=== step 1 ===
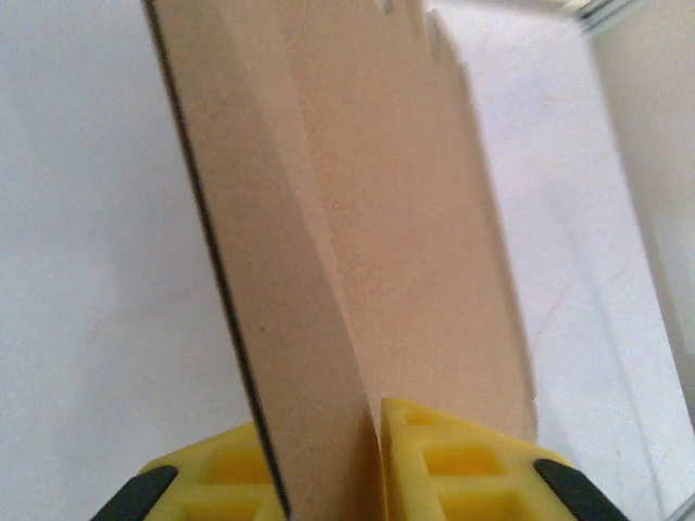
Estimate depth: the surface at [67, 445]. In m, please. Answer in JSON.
{"value_m": 0.276}
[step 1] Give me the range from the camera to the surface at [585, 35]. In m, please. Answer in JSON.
{"value_m": 0.648}
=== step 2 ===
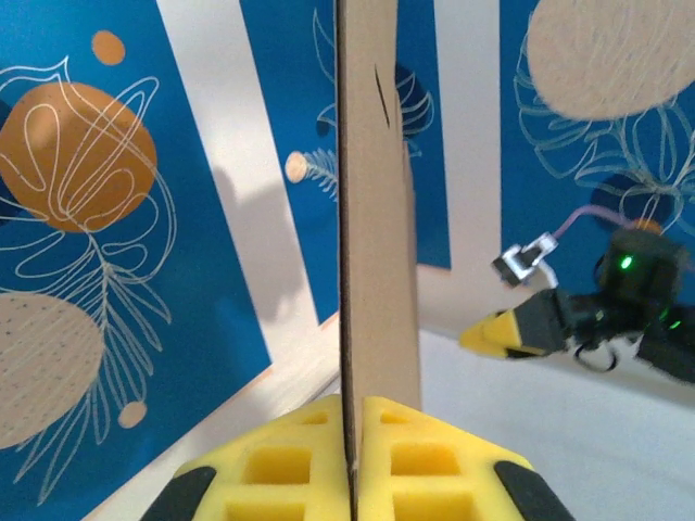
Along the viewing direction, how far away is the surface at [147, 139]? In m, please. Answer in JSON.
{"value_m": 0.525}
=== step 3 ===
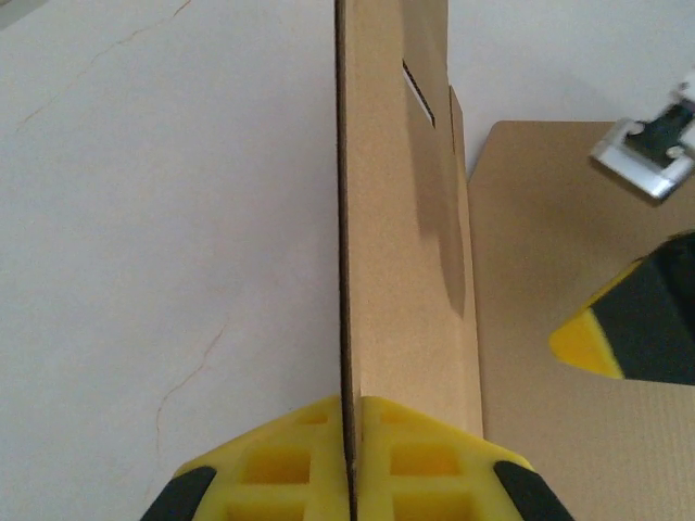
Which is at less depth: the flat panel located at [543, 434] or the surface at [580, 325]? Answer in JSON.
{"value": "surface at [580, 325]"}
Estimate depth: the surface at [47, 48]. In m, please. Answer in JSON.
{"value_m": 0.318}
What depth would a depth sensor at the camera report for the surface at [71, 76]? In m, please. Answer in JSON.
{"value_m": 0.315}
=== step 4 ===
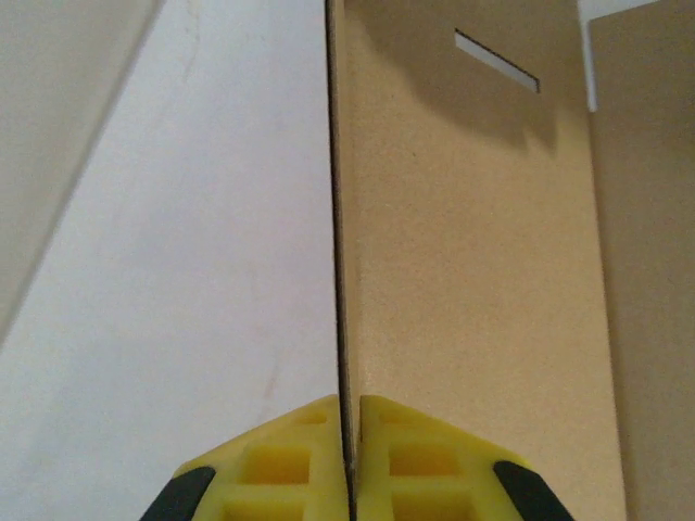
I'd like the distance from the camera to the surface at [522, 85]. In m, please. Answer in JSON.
{"value_m": 0.190}
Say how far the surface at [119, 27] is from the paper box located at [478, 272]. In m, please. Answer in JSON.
{"value_m": 0.405}
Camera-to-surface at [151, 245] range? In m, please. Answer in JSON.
{"value_m": 0.351}
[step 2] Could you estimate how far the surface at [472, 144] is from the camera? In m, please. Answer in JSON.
{"value_m": 0.783}
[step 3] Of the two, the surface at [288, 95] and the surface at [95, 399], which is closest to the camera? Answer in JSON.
{"value": "surface at [95, 399]"}
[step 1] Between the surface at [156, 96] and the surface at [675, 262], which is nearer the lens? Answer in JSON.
{"value": "surface at [156, 96]"}
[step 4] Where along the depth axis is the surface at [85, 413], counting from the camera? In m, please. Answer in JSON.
{"value_m": 0.371}
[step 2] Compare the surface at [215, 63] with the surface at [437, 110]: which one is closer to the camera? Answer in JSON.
{"value": "surface at [215, 63]"}
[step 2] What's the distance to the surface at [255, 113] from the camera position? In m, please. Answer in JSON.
{"value_m": 0.641}
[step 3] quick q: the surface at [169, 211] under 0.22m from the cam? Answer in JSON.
{"value": false}
